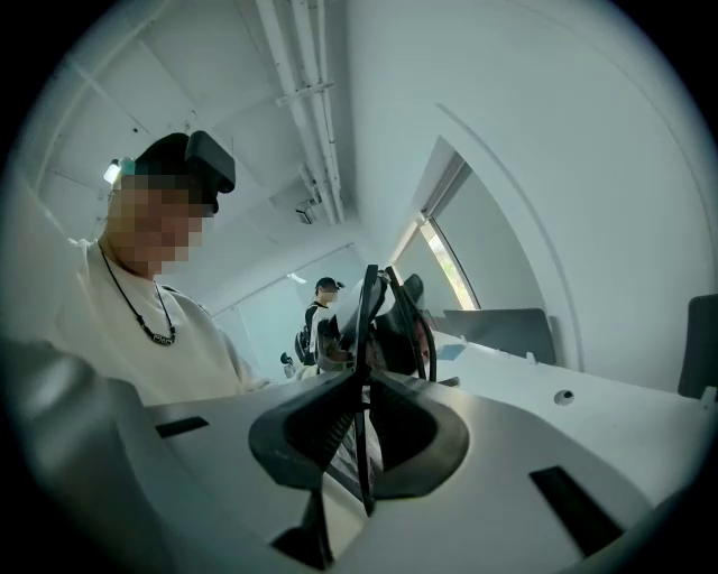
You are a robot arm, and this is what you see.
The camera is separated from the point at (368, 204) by 1.936 m.
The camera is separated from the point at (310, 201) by 2.330 m.
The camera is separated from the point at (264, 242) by 2.545 m.
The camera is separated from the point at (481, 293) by 1.046 m.
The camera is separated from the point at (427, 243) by 1.416 m.
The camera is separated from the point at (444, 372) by 0.813 m.
